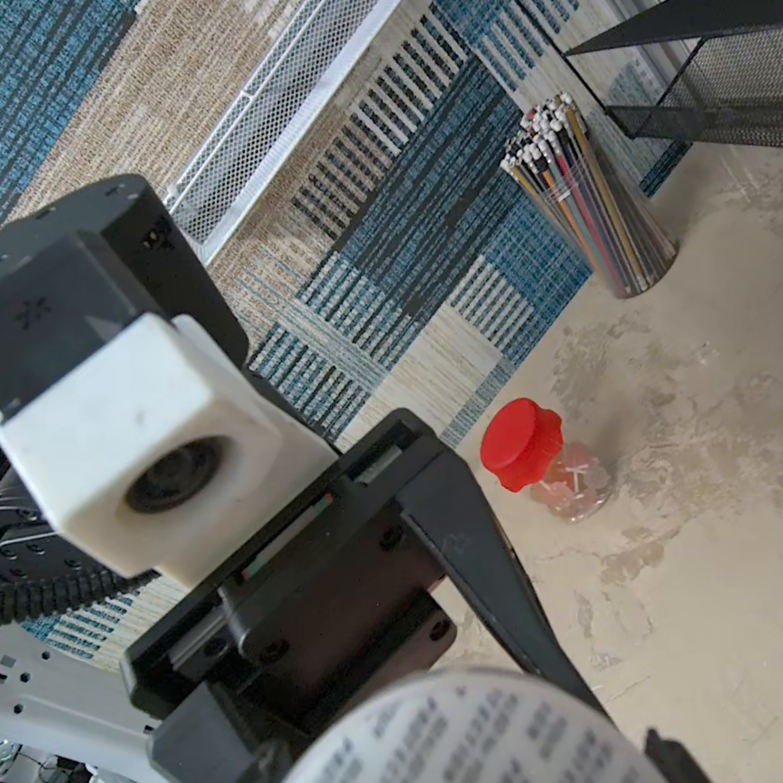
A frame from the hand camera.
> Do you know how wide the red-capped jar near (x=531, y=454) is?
roughly 58 mm
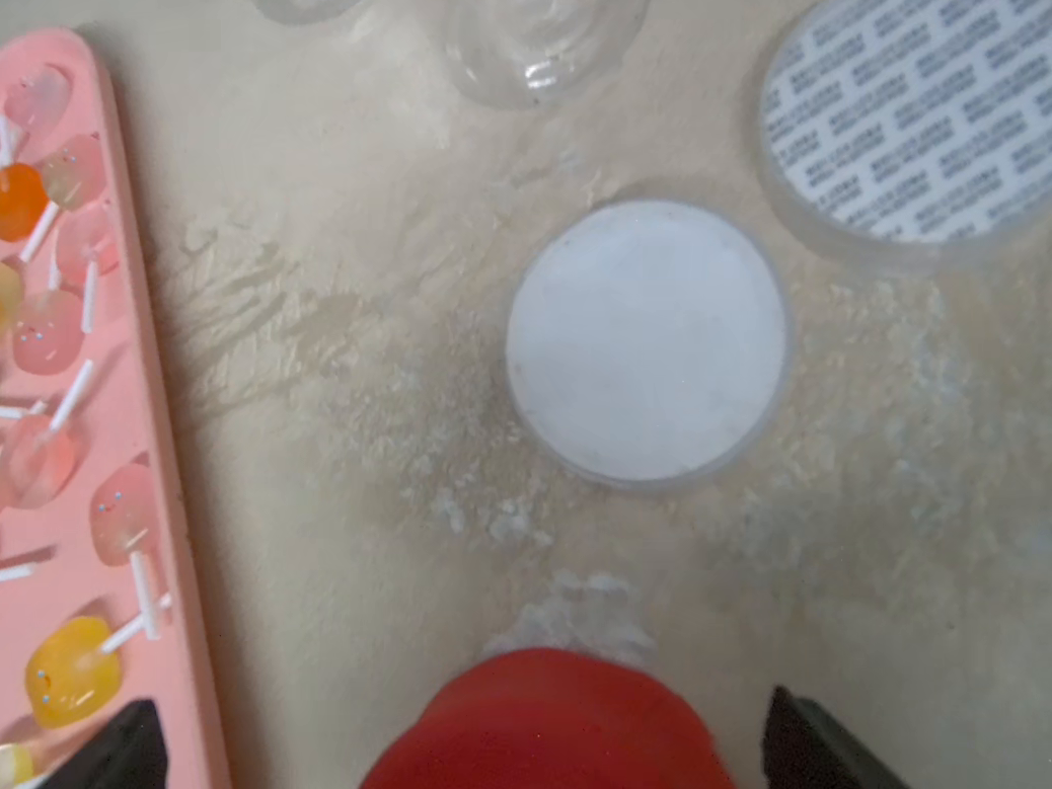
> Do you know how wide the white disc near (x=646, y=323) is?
roughly 54 mm
